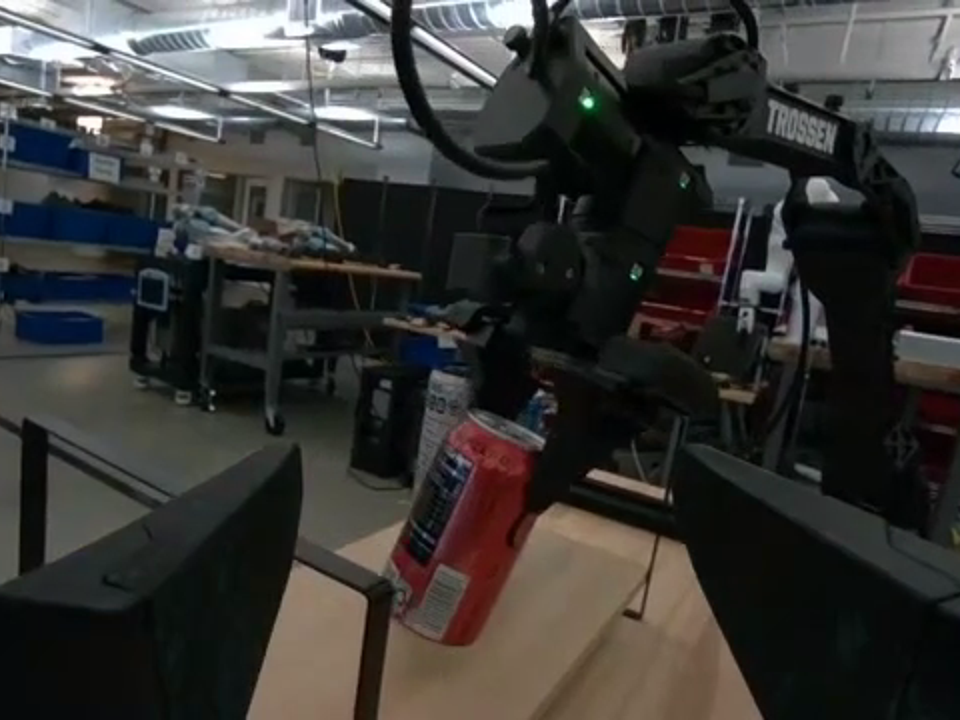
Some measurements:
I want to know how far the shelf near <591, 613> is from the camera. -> about 459 millimetres
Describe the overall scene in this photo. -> A black robot arm labelled TROSSEN holds a tilted red can above a light wooden surface in a workshop. Behind it are a workbench on wheels, shelves with blue bins on the left and red bins on the right. Pipes, ducts and lights run along the ceiling.
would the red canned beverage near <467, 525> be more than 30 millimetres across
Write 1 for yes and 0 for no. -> 1
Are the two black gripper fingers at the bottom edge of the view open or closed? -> Wide open
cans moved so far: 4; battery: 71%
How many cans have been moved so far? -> 4 cans have been moved so far.
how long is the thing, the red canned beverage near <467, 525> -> about 124 millimetres
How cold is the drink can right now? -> The photo can't show the can's temperature, so I can't tell.
